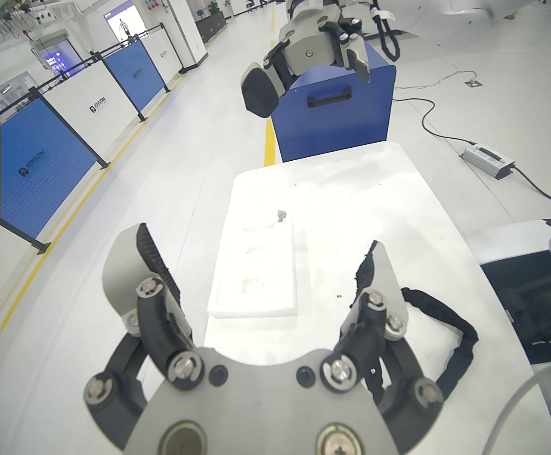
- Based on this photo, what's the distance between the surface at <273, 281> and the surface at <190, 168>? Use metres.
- Roughly 2.09 metres.
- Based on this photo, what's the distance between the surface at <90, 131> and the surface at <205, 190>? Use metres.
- Roughly 2.54 metres.
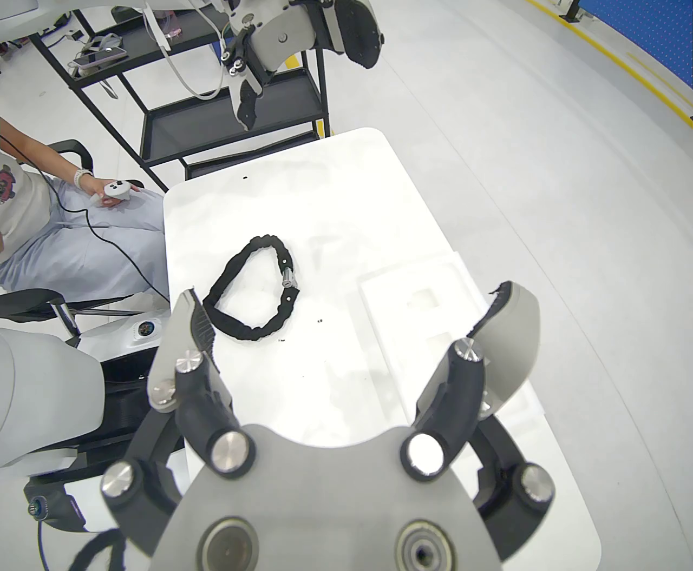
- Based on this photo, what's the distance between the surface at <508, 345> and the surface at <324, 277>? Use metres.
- Roughly 0.47 metres.
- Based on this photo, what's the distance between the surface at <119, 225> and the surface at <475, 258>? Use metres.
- Roughly 1.34 metres.
